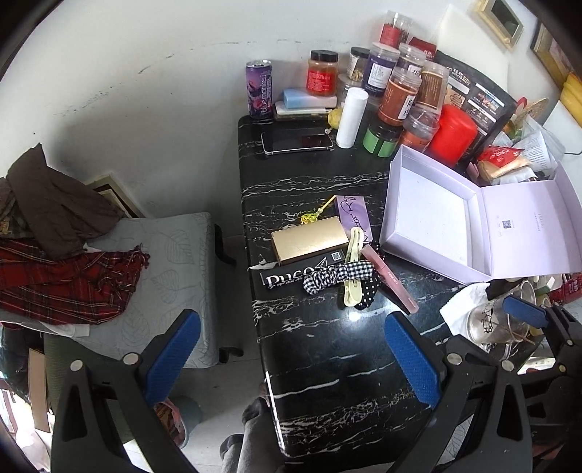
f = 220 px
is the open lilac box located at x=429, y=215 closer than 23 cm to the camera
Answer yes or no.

no

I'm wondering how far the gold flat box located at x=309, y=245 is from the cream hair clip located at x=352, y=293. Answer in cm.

8.6 cm

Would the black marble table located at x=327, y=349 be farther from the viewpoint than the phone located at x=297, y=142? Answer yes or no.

no

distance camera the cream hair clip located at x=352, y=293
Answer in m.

0.279 m

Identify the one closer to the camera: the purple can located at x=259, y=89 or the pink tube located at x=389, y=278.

the pink tube

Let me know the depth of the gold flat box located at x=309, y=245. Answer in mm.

298 mm

